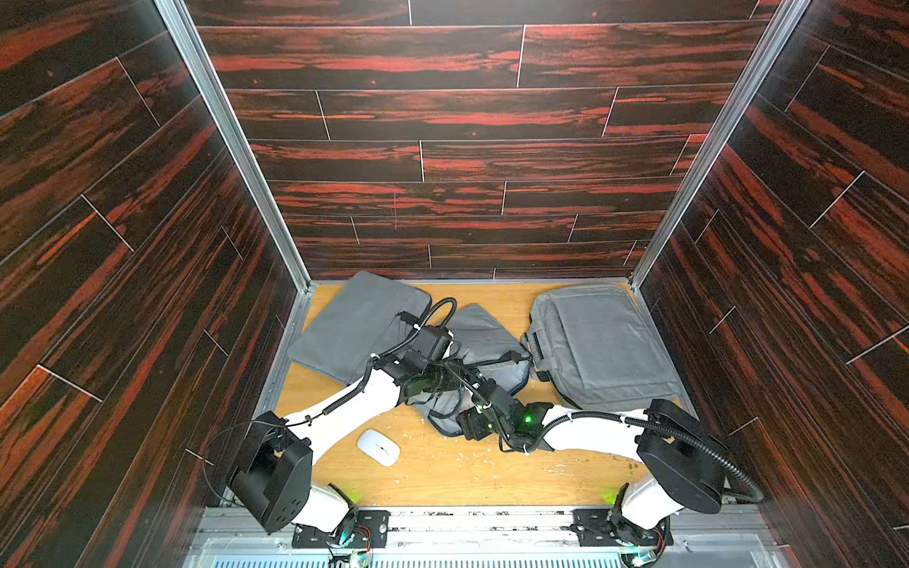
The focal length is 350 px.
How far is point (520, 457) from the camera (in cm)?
84.8
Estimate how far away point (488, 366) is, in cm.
83.5
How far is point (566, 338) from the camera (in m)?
0.991
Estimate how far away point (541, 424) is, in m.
0.609
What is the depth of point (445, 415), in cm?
82.1
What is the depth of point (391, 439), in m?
0.869
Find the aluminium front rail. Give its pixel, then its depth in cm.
(537, 529), 76.1 cm
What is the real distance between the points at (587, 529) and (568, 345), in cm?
44.1
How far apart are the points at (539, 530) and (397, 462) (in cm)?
35.3
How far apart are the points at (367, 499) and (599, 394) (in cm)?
61.6
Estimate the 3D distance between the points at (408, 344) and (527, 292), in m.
0.671
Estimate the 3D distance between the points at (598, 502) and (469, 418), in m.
0.358
